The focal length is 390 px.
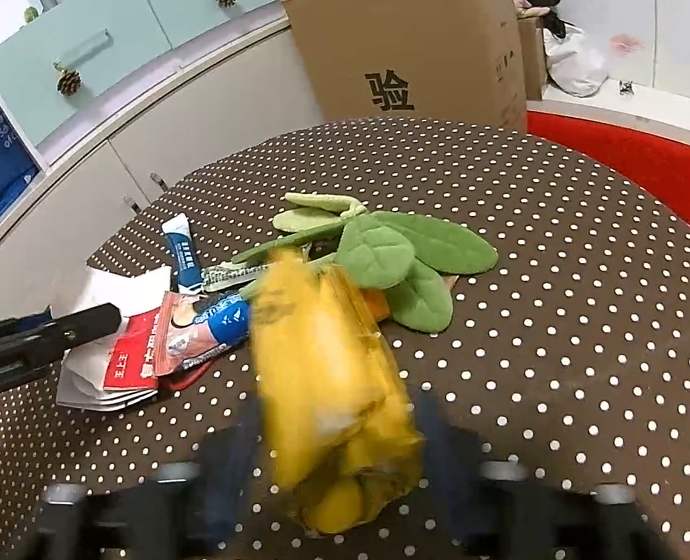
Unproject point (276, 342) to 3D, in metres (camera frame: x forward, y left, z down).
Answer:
(0.118, 0.021, 0.019)

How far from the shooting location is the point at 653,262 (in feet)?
0.501

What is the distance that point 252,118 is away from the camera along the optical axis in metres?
0.817

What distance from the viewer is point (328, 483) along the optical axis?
0.302 ft

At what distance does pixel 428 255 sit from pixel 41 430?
0.949 ft

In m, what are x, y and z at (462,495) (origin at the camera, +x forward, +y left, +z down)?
(0.066, -0.024, 0.043)

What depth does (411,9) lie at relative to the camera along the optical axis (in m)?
0.601

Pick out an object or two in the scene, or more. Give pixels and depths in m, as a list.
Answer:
- green plush plant (393, 252): 0.162 m
- yellow bag (330, 390): 0.099 m
- red stool (651, 164): 0.788 m

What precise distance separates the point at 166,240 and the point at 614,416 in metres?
0.334

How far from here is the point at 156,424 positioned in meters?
0.179

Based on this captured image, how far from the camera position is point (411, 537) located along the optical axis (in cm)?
11.3

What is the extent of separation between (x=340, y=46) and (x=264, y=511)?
2.884ft

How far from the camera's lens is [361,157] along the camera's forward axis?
11.82 inches

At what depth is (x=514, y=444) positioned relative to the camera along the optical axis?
125mm

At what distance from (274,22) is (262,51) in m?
0.115

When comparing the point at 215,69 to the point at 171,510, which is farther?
the point at 215,69

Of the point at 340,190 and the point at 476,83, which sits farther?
the point at 476,83

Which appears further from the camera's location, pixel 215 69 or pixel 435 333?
pixel 215 69
